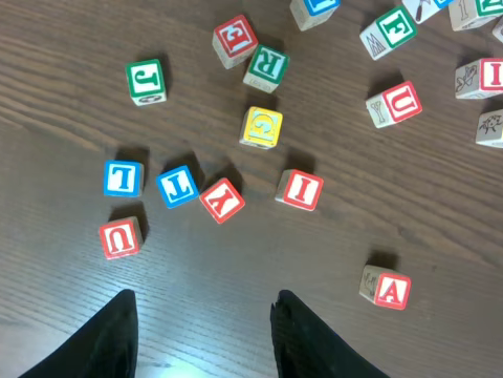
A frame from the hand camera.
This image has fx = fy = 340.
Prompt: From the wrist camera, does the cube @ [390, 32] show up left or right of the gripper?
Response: Should be right.

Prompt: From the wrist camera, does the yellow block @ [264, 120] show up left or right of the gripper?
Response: Should be right.

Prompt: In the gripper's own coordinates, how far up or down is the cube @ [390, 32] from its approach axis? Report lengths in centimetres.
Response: It's 6.6 centimetres up.

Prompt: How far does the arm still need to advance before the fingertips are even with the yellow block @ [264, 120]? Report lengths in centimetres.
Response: 22.6 centimetres from the fingertips.

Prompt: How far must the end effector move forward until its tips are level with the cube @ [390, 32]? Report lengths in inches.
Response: 10.4 inches.

